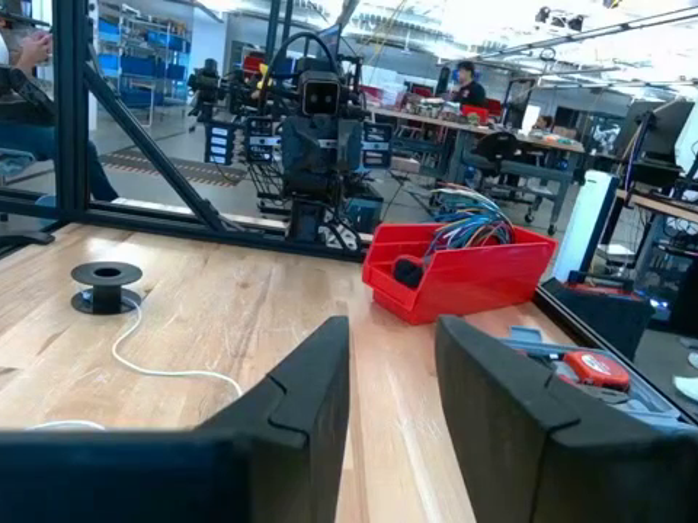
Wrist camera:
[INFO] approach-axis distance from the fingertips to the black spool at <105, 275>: 34.6 centimetres.
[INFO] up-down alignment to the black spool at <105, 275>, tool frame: Down by 12.6 centimetres.
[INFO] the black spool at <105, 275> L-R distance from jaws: Left by 25.5 centimetres.
